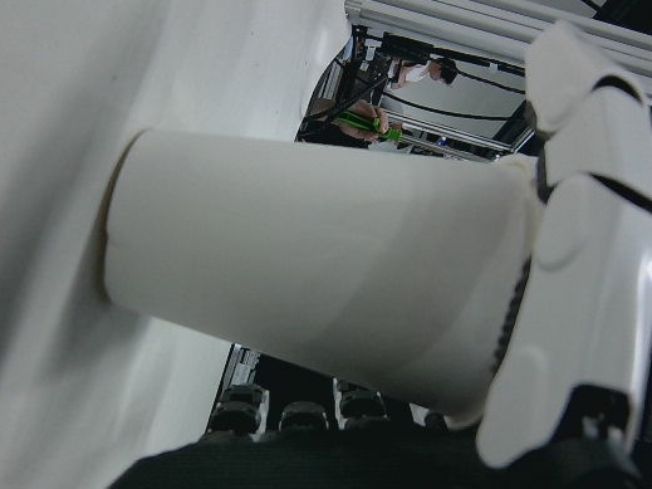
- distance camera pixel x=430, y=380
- Pixel x=430, y=380 sits about 136 mm away.
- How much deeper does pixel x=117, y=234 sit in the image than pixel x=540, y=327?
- Roughly 68 mm.
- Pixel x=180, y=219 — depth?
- The camera is 143 mm from pixel x=180, y=219.
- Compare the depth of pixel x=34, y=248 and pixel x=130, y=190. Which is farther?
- The farther one is pixel x=130, y=190.
